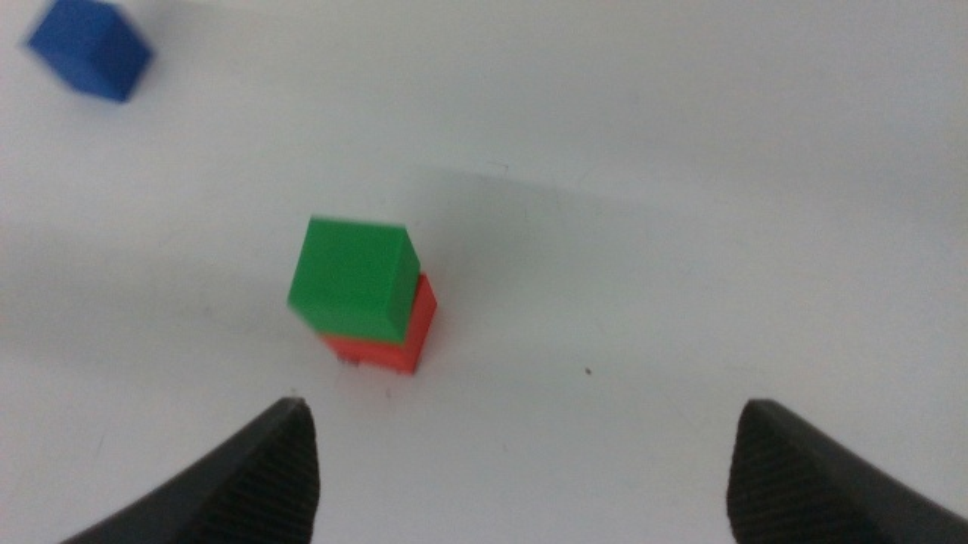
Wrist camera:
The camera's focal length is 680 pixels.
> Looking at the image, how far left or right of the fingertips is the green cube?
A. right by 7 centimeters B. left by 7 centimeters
B. left by 7 centimeters
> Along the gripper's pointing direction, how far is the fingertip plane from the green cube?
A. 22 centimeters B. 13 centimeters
A. 22 centimeters
